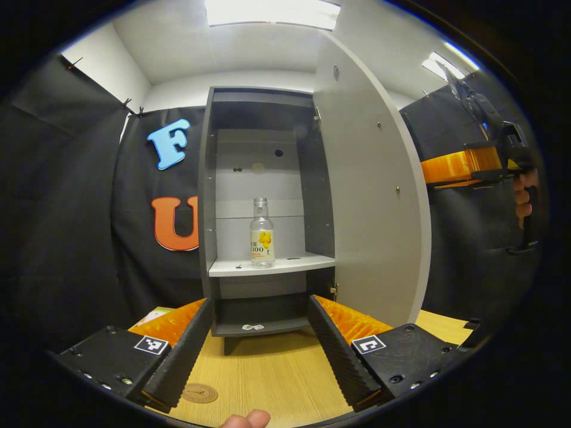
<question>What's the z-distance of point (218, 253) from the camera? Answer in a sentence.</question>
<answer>Point (218, 253) is at a depth of 66.5cm.</answer>
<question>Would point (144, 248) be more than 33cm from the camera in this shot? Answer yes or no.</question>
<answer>yes</answer>
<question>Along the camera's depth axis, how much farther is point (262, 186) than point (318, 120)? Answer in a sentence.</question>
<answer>From the camera, point (262, 186) is more distant than point (318, 120) by 17.4cm.</answer>
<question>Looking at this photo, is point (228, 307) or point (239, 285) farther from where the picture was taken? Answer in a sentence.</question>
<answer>Between point (239, 285) and point (228, 307), the one that lies farther from the camera is point (239, 285).</answer>
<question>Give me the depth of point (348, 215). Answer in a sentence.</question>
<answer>The z-distance from the camera to point (348, 215) is 45.5cm.</answer>
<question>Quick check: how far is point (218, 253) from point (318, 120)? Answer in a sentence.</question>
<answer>The direct distance between point (218, 253) and point (318, 120) works out to 64.4cm.</answer>
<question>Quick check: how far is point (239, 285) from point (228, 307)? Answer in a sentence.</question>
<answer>The Euclidean distance from point (239, 285) to point (228, 307) measures 11.3cm.</answer>
